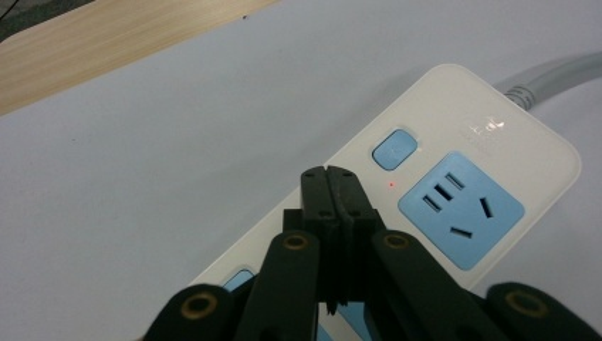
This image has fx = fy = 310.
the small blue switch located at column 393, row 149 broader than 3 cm no
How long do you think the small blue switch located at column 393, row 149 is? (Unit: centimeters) 1.8
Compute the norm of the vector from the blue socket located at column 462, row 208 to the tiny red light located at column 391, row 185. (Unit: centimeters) 2.7
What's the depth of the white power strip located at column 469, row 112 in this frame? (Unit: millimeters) 127
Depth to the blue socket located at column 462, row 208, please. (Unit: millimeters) 115
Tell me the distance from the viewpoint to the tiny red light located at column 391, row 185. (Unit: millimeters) 121
